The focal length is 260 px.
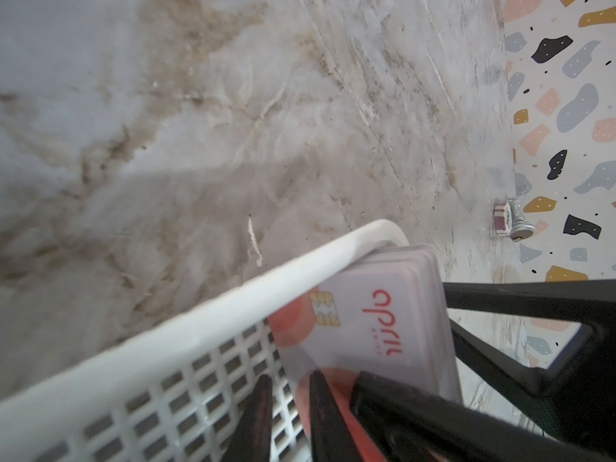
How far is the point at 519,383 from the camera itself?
114 millimetres

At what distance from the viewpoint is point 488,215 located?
0.326m

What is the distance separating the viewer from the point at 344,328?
0.084 m

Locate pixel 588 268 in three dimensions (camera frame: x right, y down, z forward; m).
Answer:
(0.451, 0.057, 0.449)

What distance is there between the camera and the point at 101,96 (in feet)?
0.232

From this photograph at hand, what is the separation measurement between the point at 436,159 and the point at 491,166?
169mm

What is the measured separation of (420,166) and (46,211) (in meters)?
0.213

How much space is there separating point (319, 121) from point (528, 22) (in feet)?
1.811

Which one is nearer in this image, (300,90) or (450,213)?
(300,90)

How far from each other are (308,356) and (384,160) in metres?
0.124

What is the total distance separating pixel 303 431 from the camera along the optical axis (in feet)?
0.357

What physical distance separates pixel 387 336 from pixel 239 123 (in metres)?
0.087

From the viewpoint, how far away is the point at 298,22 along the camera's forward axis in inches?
4.95

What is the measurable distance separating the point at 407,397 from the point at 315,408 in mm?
26

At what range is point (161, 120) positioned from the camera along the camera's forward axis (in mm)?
81

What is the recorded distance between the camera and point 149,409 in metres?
0.070

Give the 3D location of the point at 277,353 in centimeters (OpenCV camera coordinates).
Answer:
(-1.2, 4.6, 10.1)

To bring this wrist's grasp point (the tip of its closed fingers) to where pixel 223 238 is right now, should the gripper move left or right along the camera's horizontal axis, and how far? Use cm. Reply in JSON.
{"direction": "left", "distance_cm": 2.4}

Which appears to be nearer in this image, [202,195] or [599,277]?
[202,195]

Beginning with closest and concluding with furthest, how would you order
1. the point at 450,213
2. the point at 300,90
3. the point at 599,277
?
the point at 300,90 → the point at 450,213 → the point at 599,277

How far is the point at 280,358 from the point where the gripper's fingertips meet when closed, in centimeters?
1.3

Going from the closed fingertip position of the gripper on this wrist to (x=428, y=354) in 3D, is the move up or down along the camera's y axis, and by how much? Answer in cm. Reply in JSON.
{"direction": "up", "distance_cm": 2.2}

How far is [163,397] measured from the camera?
0.237ft

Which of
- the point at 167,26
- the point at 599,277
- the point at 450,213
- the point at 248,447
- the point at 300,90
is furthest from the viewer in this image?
the point at 599,277

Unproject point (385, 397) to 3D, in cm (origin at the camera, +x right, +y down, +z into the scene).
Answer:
(2.2, 4.4, 7.3)

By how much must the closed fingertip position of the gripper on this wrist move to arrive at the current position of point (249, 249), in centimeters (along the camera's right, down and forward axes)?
(-1.6, -4.8, 0.8)

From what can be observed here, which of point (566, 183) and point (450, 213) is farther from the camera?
point (566, 183)
